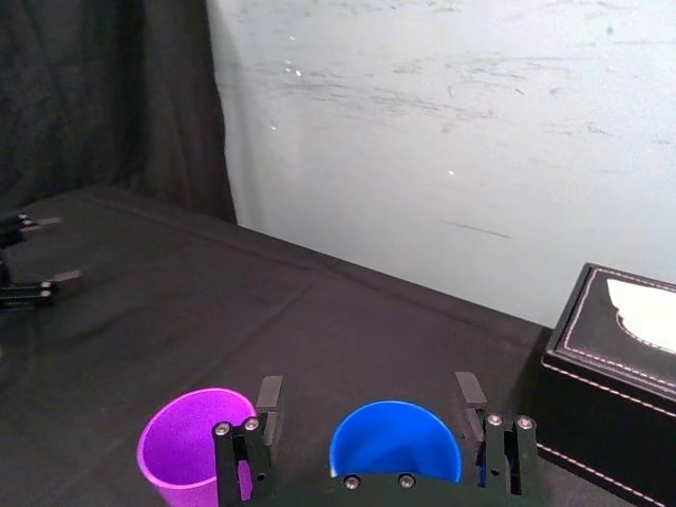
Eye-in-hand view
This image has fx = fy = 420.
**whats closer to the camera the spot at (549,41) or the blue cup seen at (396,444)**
The blue cup seen at (396,444).

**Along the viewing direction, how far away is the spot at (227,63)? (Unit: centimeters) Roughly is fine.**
Approximately 86 centimeters.

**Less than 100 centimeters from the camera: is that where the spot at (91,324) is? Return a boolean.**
True

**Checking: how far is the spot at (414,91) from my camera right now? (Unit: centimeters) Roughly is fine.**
Approximately 65 centimeters.

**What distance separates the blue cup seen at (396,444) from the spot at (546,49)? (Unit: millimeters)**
Approximately 527 millimeters.

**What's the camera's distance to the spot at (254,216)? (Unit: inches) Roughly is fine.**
Approximately 41 inches.

